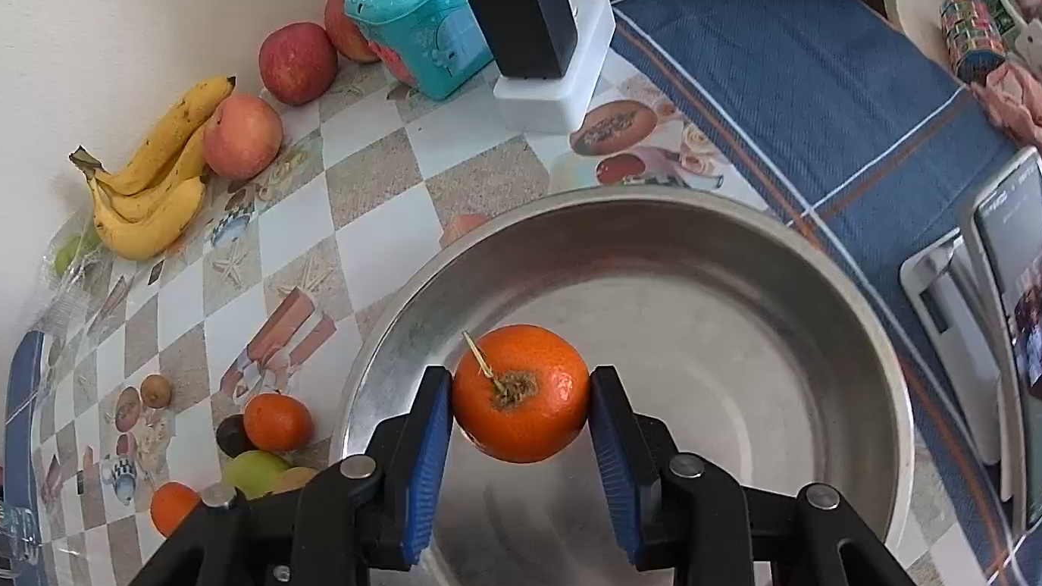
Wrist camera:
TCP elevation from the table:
7.3 centimetres.
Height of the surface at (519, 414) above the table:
9.3 centimetres.
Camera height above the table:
19.9 centimetres.
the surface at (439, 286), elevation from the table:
2.8 centimetres.
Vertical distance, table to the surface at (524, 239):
2.6 centimetres.
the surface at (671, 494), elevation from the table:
11.0 centimetres.
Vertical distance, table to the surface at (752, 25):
0.0 centimetres.
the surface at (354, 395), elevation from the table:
3.2 centimetres.
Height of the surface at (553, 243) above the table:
1.9 centimetres.
